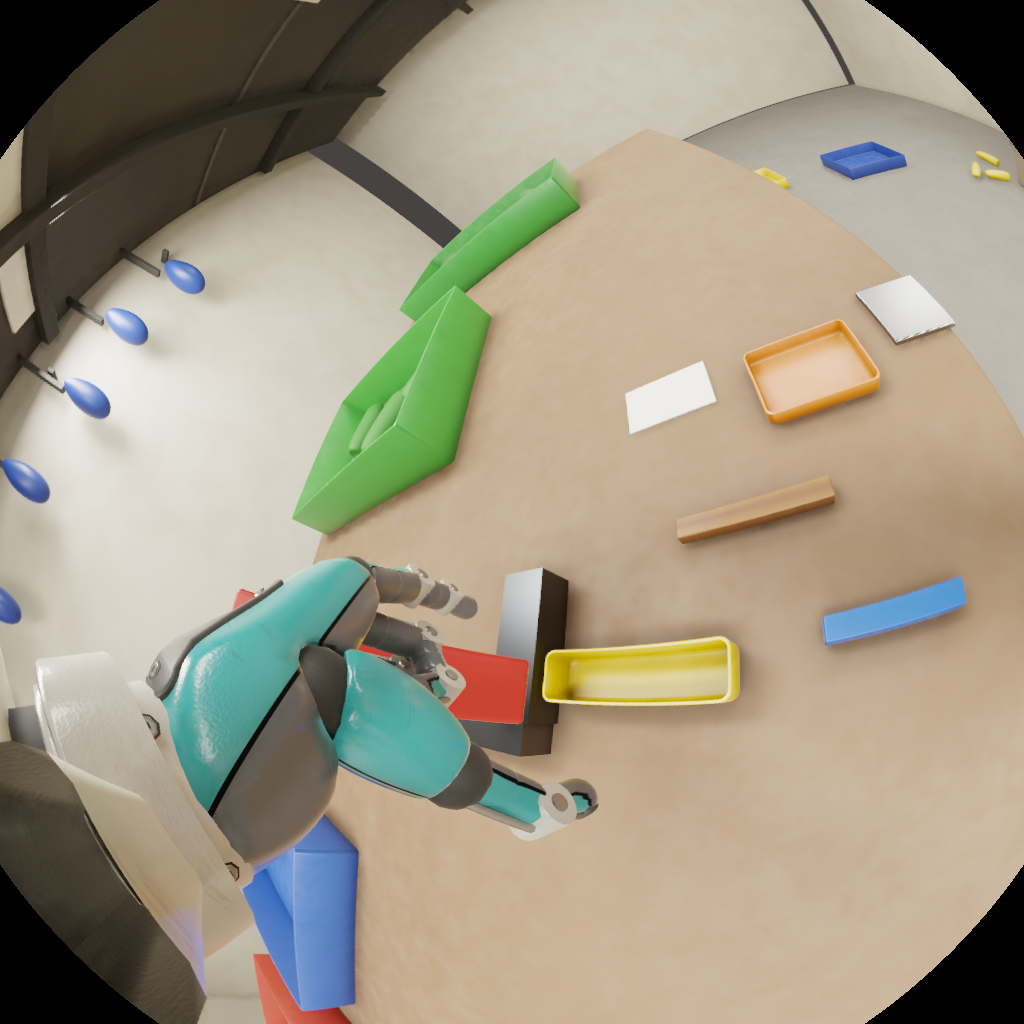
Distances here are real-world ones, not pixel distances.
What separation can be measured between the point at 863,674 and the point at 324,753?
33.7 cm

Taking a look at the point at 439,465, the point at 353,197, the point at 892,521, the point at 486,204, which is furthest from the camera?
the point at 486,204

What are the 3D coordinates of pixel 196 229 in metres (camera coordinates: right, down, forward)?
(-2.527, -2.263, 1.601)

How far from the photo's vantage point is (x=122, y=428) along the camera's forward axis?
1.26 meters

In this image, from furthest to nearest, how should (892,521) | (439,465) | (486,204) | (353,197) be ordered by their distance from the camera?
(486,204)
(353,197)
(439,465)
(892,521)

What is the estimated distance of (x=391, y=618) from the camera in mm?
99

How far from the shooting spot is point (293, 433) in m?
2.15

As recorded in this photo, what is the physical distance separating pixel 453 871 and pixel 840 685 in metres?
0.49

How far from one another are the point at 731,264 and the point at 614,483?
0.43 m

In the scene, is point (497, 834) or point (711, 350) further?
point (711, 350)

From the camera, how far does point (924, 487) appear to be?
18.0 cm

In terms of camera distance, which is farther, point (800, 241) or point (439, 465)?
point (439, 465)

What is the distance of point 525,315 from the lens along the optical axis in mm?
850

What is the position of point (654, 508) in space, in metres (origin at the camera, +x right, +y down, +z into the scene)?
(0.155, -0.004, 0.388)

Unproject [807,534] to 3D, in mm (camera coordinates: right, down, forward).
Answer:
(259, 20, 257)

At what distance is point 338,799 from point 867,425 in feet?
3.36

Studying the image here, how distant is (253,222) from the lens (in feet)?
6.60

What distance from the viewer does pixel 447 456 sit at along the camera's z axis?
0.74 m

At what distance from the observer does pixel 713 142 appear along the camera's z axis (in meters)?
2.16

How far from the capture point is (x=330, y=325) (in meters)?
2.52

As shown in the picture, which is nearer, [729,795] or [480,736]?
[729,795]

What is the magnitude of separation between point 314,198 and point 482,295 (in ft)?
11.19

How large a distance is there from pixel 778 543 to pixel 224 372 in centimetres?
277.6
